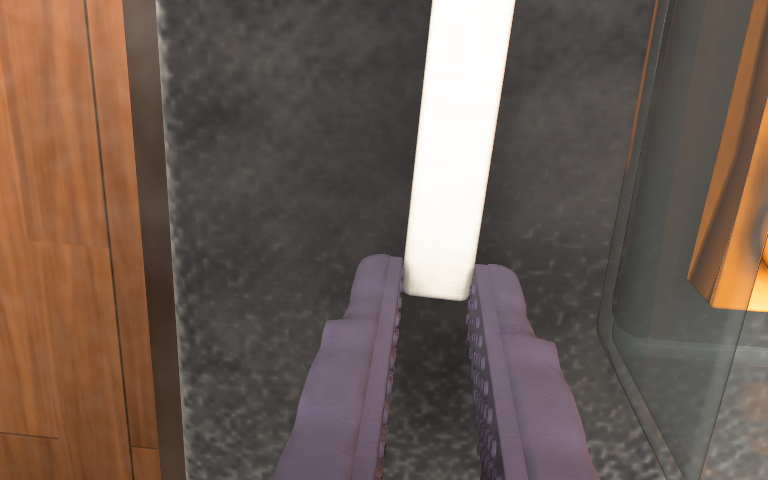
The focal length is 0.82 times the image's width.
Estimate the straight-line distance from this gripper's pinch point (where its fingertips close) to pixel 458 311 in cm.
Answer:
7.2

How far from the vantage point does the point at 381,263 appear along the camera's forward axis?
0.157 meters

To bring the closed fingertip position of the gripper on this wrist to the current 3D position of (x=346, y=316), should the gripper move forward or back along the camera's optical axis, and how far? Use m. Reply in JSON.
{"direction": "back", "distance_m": 0.035}

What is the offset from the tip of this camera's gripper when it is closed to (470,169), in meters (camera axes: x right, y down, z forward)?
(0.007, -0.030, -0.017)

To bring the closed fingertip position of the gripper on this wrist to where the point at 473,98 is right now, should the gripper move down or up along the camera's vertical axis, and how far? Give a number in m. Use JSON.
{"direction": "up", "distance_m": 0.045}

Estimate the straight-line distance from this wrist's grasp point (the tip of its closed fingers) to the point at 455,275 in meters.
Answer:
0.009

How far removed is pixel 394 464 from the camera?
0.867 feet

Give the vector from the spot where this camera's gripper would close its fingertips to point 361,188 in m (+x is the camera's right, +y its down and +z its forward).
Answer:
(-0.022, -0.031, 0.055)

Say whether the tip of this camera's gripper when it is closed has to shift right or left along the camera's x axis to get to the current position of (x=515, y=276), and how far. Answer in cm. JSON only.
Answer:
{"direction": "right", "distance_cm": 1.9}

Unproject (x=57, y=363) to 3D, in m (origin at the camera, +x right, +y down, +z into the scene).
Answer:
(-0.590, 0.223, 1.146)

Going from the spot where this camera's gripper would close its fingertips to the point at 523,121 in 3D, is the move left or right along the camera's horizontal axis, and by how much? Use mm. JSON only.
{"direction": "right", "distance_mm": 33}

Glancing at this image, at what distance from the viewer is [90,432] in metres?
1.197

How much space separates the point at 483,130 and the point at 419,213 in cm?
2.5

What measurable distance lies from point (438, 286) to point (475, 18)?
6.5 centimetres

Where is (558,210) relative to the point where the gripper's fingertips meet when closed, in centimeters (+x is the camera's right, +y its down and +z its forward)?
(4.7, -2.3, 5.3)

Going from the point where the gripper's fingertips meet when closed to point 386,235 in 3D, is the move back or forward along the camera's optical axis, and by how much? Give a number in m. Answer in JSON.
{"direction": "forward", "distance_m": 0.061}

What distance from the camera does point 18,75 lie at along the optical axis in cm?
96.2

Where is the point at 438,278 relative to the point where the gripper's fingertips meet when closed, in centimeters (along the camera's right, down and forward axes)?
(0.0, -0.3, -0.6)

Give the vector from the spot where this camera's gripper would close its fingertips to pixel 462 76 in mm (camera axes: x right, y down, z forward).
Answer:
(4, -50, -25)
